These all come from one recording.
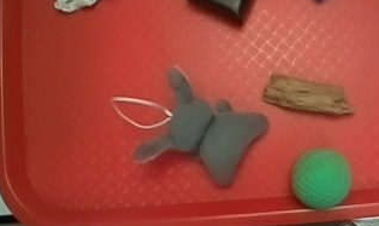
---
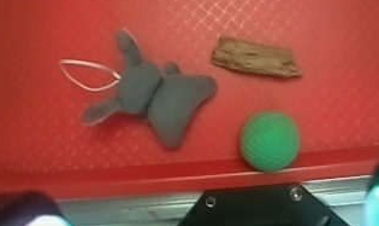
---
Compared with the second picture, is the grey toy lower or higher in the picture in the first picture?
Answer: lower
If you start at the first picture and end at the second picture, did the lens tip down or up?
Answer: down
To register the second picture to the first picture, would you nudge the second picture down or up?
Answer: down
